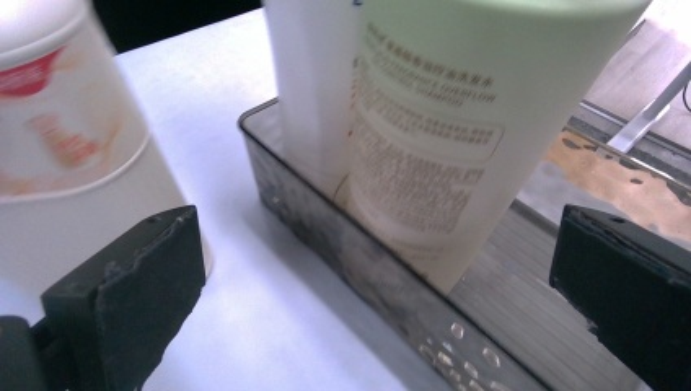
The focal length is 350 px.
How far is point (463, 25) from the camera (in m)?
0.083
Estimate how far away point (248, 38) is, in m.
0.413
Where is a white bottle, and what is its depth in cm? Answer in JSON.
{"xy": [478, 69], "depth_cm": 8.9}
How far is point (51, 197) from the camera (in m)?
0.125
